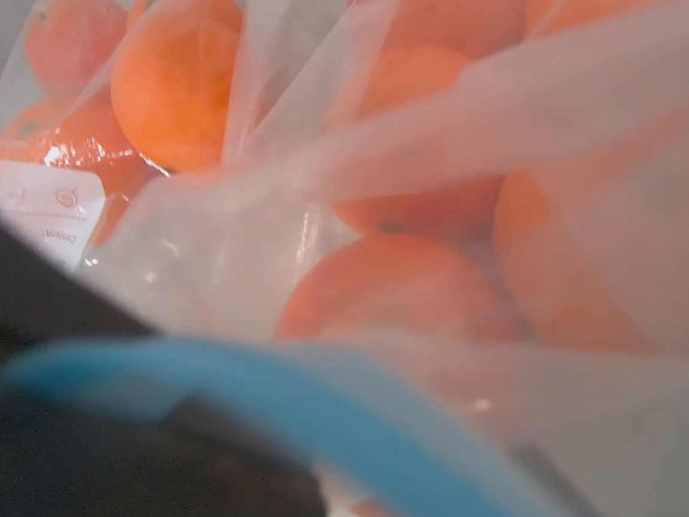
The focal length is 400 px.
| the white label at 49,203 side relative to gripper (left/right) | left |
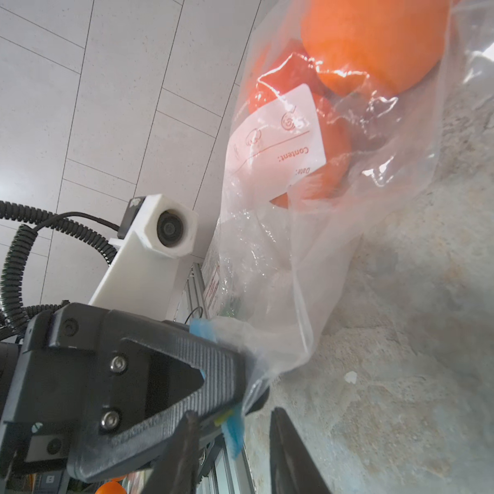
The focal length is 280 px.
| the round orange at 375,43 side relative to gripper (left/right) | right |
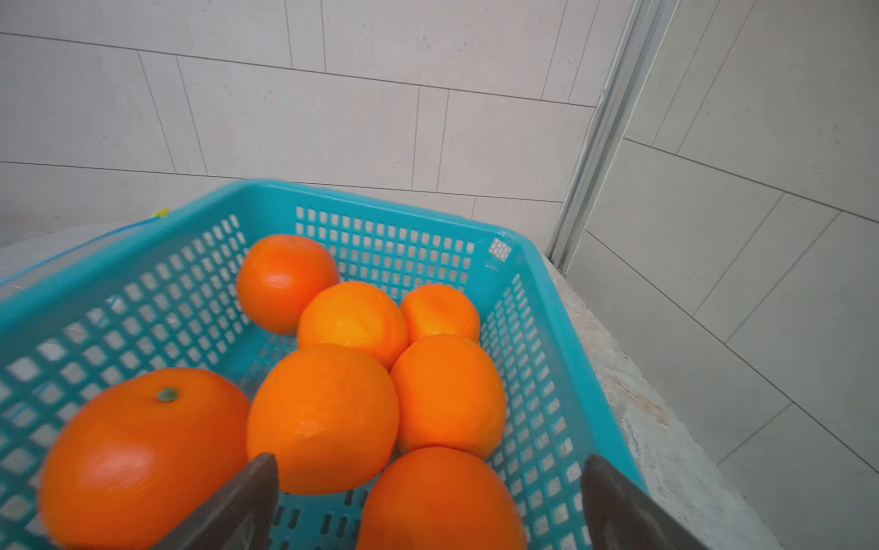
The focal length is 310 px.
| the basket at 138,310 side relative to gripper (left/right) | left |
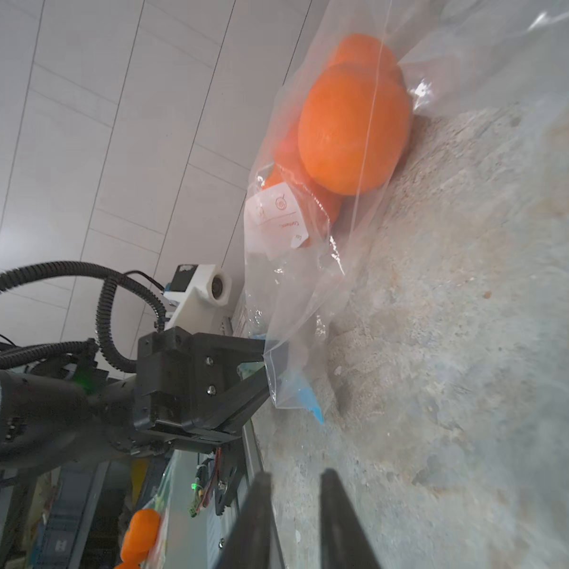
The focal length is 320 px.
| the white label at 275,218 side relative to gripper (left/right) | left |
